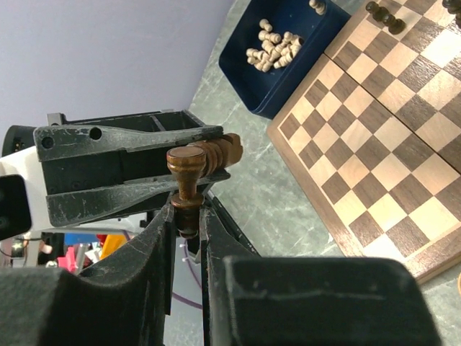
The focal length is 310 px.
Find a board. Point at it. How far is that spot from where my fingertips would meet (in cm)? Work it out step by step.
Where the fingertips would meet: at (190, 210), depth ≈ 14.9 cm
Board: at (404, 212), depth ≈ 31.4 cm
Ahead = object depth - fingertip depth = 31.4 - 14.9 = 16.5 cm
Right of the fingertips ≈ 21.0 cm
Down from the fingertips ≈ 2.3 cm
Straight-line distance = sqrt(ahead^2 + right^2 + down^2) = sqrt(16.5^2 + 21.0^2 + 2.3^2) = 26.8 cm
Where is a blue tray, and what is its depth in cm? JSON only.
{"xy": [261, 83], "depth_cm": 56.5}
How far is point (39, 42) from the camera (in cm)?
61.6
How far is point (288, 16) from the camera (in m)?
0.537
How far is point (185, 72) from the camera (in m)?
0.762
